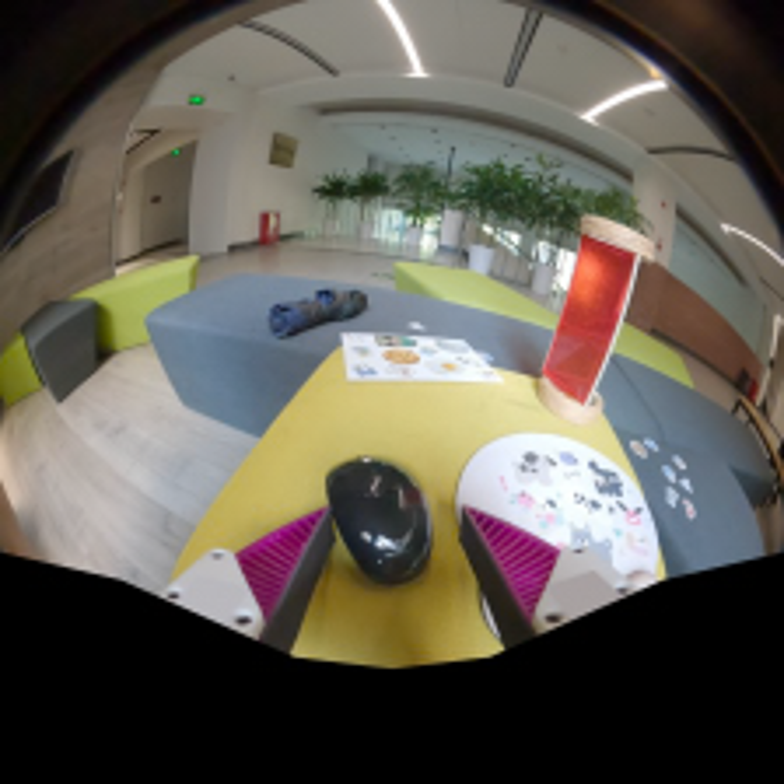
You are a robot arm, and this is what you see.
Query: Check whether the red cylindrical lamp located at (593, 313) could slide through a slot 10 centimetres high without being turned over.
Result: No
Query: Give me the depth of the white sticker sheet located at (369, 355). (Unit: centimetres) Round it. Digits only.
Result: 42
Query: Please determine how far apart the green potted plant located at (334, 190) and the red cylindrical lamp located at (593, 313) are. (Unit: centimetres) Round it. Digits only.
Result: 674
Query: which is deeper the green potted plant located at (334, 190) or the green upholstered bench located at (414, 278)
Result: green potted plant
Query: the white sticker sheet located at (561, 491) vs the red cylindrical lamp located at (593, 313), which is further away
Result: red cylindrical lamp
